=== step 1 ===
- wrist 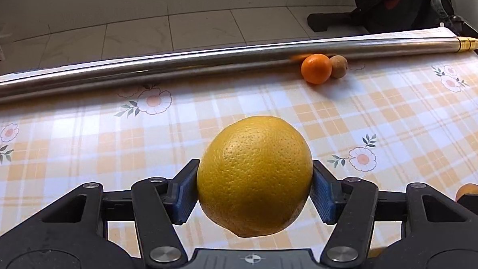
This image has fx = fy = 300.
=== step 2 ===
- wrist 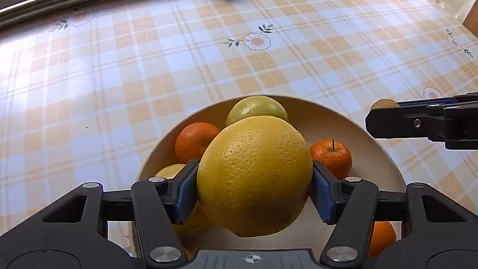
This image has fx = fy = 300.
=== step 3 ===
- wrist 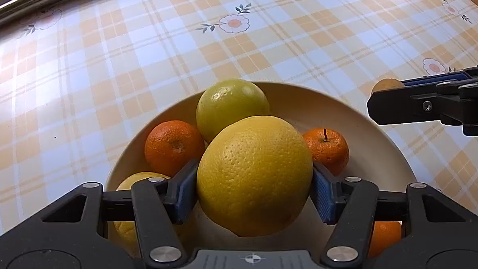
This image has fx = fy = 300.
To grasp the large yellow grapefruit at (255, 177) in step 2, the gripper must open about 4.7 centimetres.
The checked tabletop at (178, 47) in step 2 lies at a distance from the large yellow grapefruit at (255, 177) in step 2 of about 23.4 centimetres.
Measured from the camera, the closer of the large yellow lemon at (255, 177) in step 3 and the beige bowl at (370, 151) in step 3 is the large yellow lemon.
